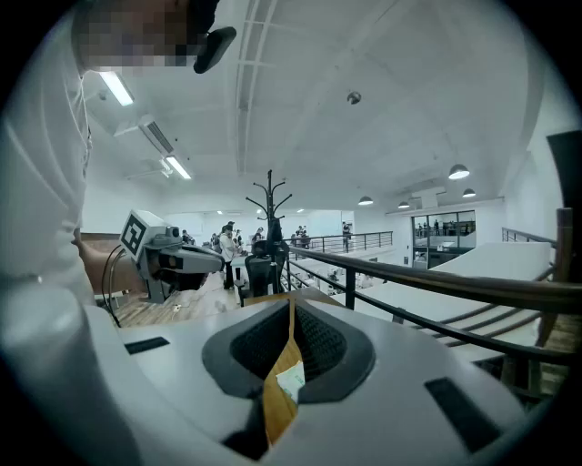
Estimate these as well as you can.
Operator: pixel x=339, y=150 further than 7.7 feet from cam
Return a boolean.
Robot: True
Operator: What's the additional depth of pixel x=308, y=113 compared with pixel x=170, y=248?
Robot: About 6.9 feet
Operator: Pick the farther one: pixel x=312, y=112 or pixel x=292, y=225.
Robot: Pixel x=292, y=225
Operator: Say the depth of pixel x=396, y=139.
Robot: About 9.0 feet
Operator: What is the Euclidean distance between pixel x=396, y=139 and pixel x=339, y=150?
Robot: About 5.3 feet
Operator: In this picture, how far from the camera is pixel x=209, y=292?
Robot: About 9.2 feet
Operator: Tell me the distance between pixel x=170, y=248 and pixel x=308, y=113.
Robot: About 10.8 feet
